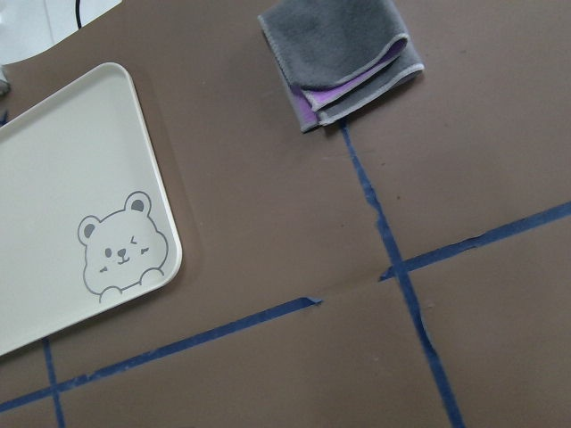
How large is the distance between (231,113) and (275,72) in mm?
61

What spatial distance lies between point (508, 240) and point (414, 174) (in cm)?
9.1

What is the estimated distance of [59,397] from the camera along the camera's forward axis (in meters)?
0.452

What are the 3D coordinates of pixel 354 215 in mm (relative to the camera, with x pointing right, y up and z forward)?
(61, -2, 372)

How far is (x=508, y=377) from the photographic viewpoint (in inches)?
12.53

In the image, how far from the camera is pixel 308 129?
1.298ft

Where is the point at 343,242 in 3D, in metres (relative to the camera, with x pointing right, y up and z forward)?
(0.052, -0.027, 0.372)

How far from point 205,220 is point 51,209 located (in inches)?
8.13

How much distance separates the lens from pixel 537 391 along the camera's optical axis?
0.311 meters

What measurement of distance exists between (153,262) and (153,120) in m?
0.156

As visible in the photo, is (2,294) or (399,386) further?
(2,294)

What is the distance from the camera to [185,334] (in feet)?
1.351

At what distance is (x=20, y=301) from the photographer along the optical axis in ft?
1.586

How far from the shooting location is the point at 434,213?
35.1 centimetres

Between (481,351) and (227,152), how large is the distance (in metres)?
0.292

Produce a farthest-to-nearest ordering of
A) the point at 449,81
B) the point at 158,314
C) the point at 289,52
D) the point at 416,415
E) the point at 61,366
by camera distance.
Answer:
the point at 61,366
the point at 158,314
the point at 289,52
the point at 449,81
the point at 416,415

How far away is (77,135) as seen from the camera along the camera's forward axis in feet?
1.599

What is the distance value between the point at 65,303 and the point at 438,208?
407 millimetres

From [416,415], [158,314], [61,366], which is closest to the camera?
[416,415]

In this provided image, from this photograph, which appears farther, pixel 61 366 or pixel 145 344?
pixel 61 366

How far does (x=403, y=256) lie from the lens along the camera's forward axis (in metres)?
0.354

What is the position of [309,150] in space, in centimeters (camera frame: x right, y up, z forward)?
(2.1, 6.0, 39.4)

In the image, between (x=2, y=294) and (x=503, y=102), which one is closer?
(x=503, y=102)
